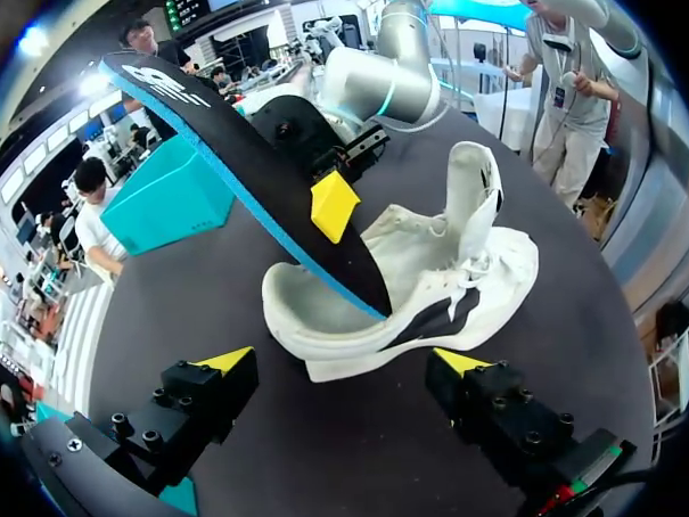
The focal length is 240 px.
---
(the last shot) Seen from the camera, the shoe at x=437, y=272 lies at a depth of 15.0 cm.
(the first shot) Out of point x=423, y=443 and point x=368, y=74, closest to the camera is point x=423, y=443.
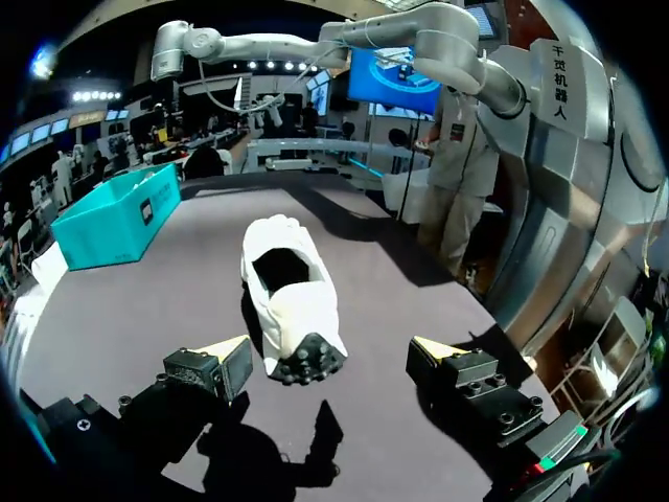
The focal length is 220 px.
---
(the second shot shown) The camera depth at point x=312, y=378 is 20.9 cm.
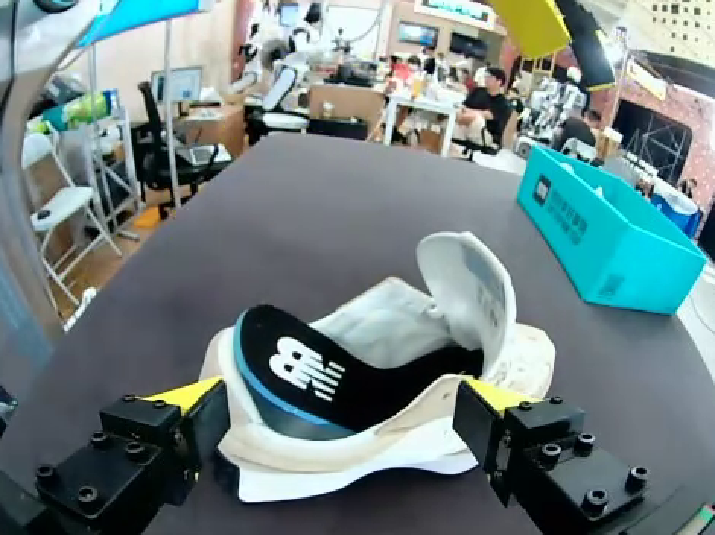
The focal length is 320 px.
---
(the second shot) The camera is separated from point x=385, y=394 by 20.6 cm.
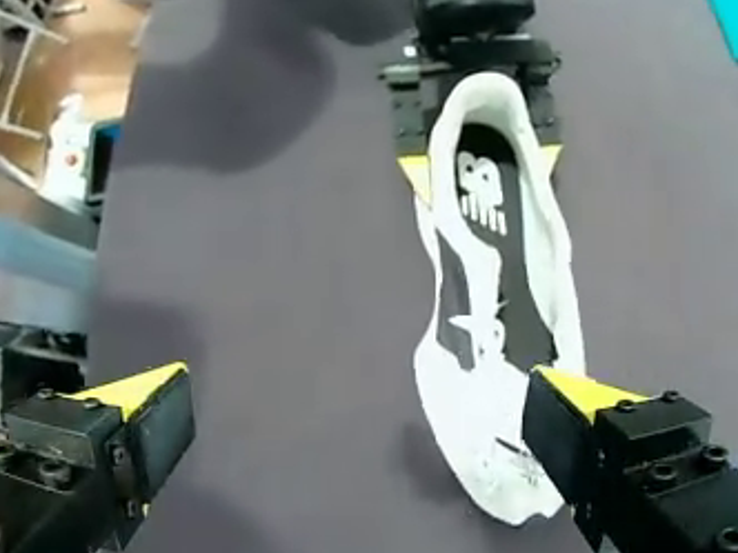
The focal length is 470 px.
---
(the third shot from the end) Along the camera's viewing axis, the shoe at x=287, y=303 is 17.2 cm out.
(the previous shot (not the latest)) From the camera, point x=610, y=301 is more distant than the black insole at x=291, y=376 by 24.4 cm.
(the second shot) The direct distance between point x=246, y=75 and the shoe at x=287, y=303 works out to 699.7 cm.
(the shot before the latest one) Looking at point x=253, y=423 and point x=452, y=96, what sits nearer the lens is point x=253, y=423.
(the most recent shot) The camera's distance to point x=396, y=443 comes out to 33.5 cm.
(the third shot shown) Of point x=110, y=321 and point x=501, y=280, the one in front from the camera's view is point x=501, y=280.
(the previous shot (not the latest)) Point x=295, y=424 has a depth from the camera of 13.7 cm.
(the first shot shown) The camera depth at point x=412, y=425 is 17.6 cm.
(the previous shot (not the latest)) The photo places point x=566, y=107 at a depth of 341.2 cm.
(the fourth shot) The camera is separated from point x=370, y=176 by 36.8 cm.
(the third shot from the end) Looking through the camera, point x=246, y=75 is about 432.1 cm away.
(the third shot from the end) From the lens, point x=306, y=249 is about 24.4 cm away.
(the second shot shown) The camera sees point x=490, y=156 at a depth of 77.6 cm.
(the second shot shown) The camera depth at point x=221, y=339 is 24.4 cm.
